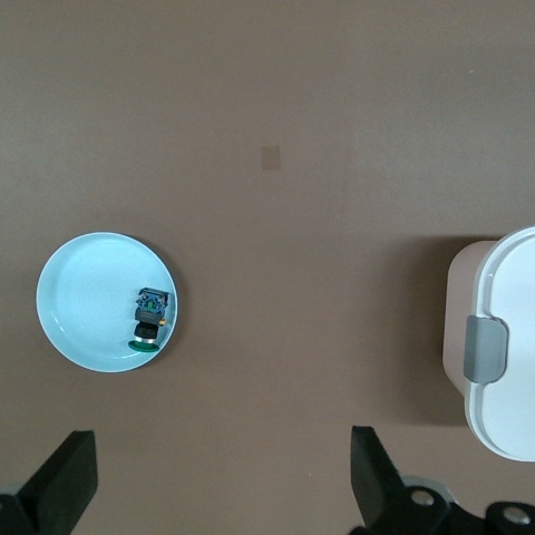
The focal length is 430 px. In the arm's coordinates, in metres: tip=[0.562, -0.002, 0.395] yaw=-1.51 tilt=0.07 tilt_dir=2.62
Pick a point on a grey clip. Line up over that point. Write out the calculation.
Grey clip: pixel (486, 333)
Where the gripper would land: (257, 274)
Gap right in the picture ≈ 0.221 m
Gap up in the picture ≈ -0.037 m
Picture right, in the arm's axes = (cos(yaw), sin(yaw)) = (cos(-1.51), sin(-1.51)) = (0.061, -0.998)
Picture up, in the arm's axes = (-sin(yaw), cos(yaw)) = (0.998, 0.061)
Move = gap right × picture right + gap up × picture up = 0.221 × (0.061, -0.998) + (-0.037) × (0.998, 0.061) = (-0.023, -0.223) m
New position = tip + move = (0.562, -0.002) + (-0.023, -0.223) = (0.539, -0.225) m
Distance to move = √((-0.023)² + (-0.223)²) = 0.224 m
Lined up to begin with (within 0.02 m)? 0.224 ≥ 0.02, so no
